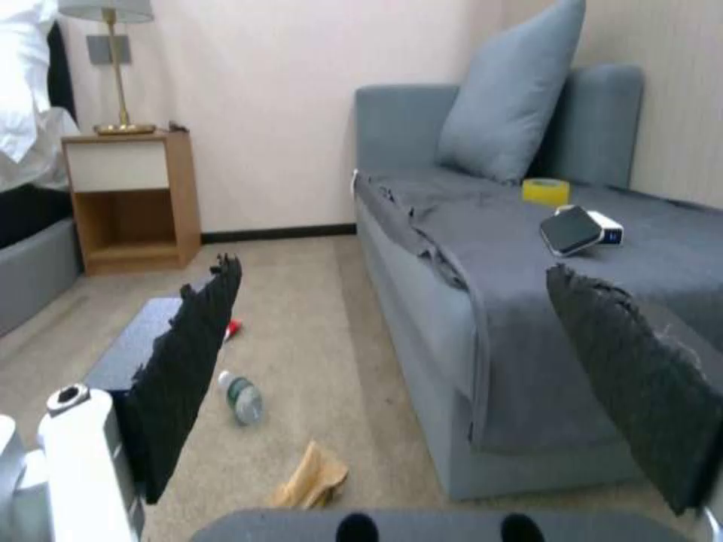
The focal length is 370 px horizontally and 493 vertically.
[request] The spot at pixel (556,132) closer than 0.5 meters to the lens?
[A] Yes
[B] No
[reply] B
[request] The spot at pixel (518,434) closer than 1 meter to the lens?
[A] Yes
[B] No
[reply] A
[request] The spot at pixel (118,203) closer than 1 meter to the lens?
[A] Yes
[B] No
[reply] B
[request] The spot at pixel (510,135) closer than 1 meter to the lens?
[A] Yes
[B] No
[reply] B
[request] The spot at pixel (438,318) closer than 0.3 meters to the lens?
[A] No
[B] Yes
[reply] A
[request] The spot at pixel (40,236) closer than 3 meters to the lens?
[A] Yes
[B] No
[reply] A
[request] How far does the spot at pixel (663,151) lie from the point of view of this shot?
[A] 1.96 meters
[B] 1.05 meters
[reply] B
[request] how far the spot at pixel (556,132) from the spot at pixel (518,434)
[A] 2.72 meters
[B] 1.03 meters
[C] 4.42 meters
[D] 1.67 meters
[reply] B
